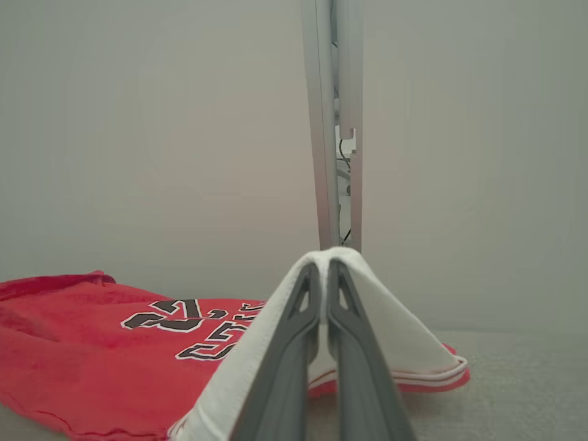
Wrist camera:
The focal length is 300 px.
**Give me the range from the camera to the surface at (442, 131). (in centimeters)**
Around 38.7 cm

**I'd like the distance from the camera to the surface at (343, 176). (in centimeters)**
Around 44.3 cm

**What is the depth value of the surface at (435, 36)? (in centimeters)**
Around 35.7 cm

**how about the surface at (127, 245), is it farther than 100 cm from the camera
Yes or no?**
No

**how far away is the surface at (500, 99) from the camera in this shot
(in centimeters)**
Around 35.7 cm

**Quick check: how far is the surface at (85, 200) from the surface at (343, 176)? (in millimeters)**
Around 435 mm

